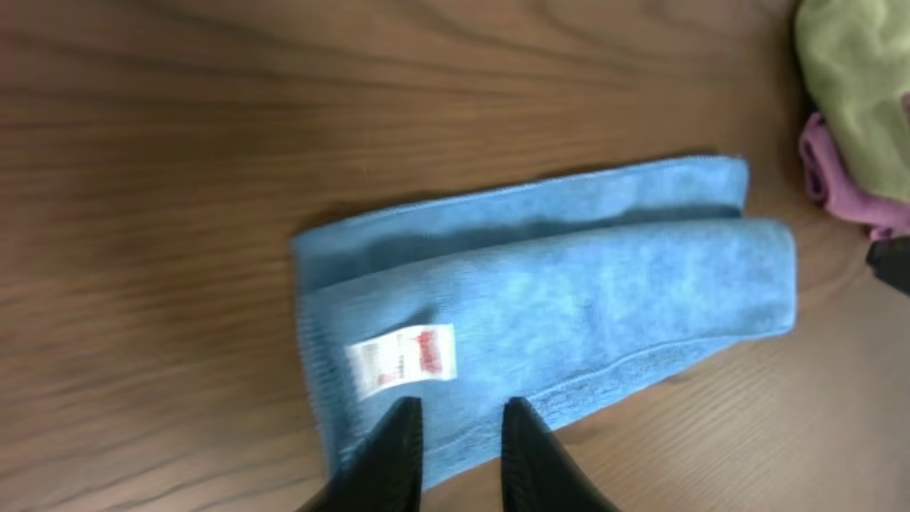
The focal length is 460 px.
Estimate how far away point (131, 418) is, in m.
0.16
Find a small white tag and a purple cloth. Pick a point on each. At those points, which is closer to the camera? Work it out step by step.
Small white tag: pixel (408, 356), depth ≈ 17.7 cm
Purple cloth: pixel (873, 211), depth ≈ 38.5 cm
Comparison: 17.7 < 38.5
Closer to the camera: small white tag
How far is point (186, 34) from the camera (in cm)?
17.6
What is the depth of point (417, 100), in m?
0.22
